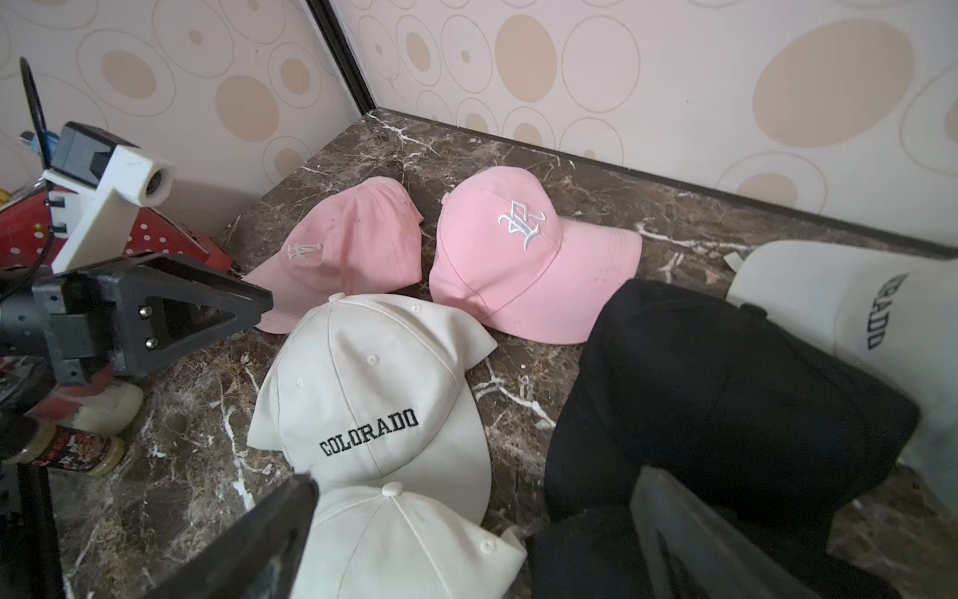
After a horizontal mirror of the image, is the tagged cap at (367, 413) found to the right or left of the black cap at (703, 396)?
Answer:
right
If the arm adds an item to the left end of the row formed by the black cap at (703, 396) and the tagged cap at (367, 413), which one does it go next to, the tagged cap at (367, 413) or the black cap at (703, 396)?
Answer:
the tagged cap
